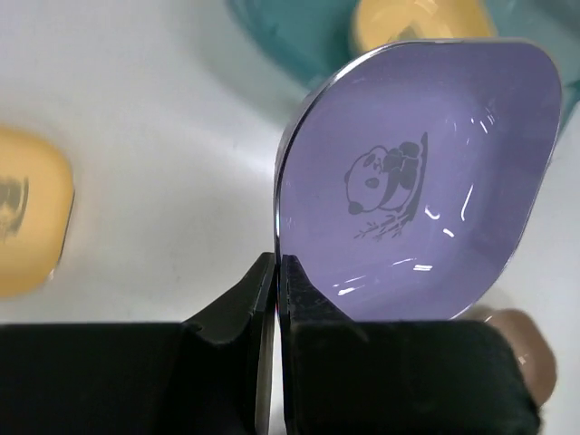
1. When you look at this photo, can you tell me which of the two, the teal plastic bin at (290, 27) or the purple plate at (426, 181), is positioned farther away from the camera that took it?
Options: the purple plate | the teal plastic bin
the teal plastic bin
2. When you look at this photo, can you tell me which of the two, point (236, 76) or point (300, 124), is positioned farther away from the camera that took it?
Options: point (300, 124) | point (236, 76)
point (236, 76)
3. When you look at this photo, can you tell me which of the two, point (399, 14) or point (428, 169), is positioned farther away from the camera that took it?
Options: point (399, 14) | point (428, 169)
point (399, 14)
